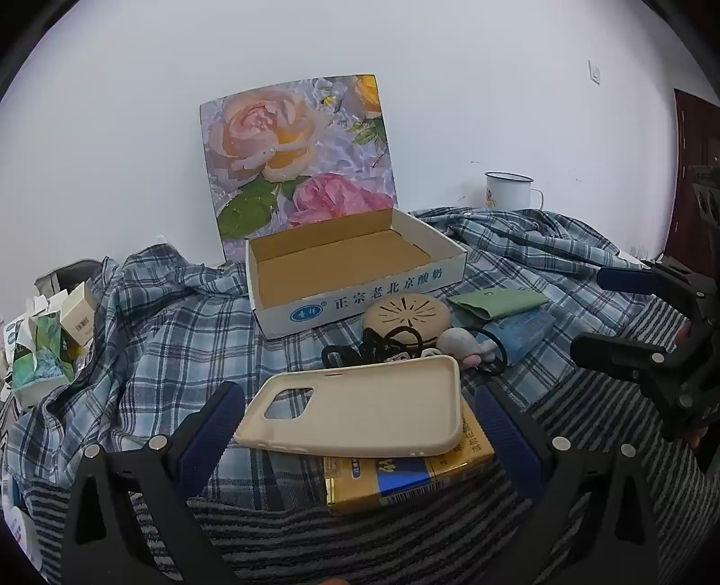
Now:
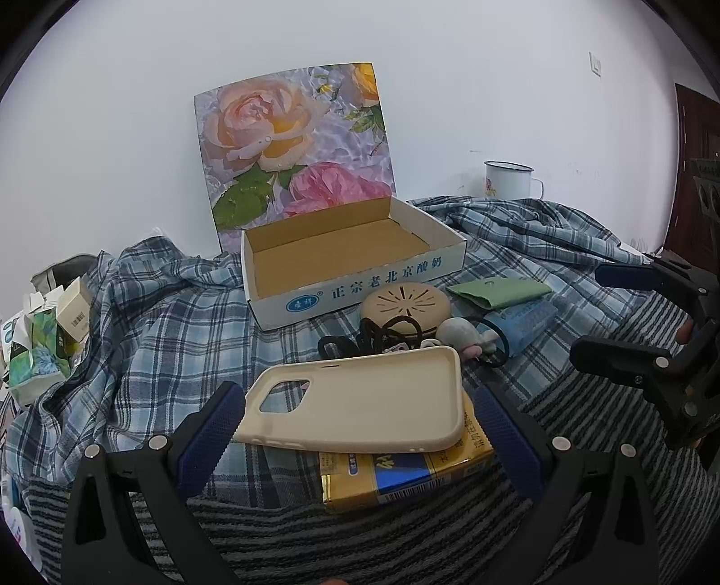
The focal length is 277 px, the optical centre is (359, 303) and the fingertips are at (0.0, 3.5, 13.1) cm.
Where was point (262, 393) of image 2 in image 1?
[266, 400]
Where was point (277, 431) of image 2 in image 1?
[281, 436]
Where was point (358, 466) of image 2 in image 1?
[361, 470]
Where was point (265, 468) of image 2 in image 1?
[270, 473]
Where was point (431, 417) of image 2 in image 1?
[430, 423]
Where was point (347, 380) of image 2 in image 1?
[350, 388]
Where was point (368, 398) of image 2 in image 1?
[371, 406]
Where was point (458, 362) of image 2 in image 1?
[458, 370]
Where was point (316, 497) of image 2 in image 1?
[319, 500]
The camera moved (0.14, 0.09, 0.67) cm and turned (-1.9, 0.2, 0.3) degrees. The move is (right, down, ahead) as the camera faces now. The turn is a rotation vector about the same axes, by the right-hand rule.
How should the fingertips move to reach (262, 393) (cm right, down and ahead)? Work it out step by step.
Same point in image 1: (266, 400)
Lens distortion: small
Corrected for the turn = (266, 400) rotated by (1.9, -0.2, -0.3) degrees = (266, 390)
Shift in x = 266 - 262 = 4 px, too small to triangulate
Depth by eye ~ 19.5 cm
Right of the camera ~ -7.5 cm
Down from the camera ~ 6.9 cm
Offset = (right, down, depth) - fingertips = (-7.5, 6.9, 19.5) - (0.0, 3.5, 13.1) = (-7.5, 3.4, 6.4) cm
Between the fingers? no
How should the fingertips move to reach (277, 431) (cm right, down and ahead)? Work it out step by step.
Same point in image 1: (281, 436)
Lens distortion: too large to triangulate
Depth by eye ~ 14.7 cm
Right of the camera ~ -4.9 cm
Down from the camera ~ 7.6 cm
Offset = (right, down, depth) - fingertips = (-4.9, 7.6, 14.7) - (0.0, 3.5, 13.1) = (-4.9, 4.1, 1.6) cm
Between the fingers? no
